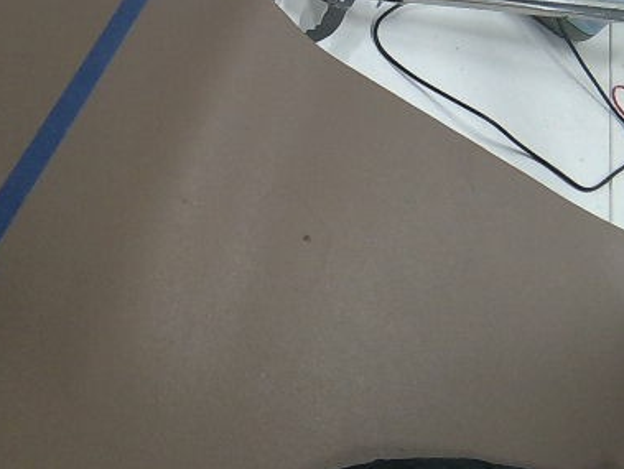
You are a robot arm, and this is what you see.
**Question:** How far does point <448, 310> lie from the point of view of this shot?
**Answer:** 37.5 centimeters.

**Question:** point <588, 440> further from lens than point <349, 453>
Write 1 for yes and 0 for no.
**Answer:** 1

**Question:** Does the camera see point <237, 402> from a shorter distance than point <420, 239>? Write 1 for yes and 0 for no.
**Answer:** 1

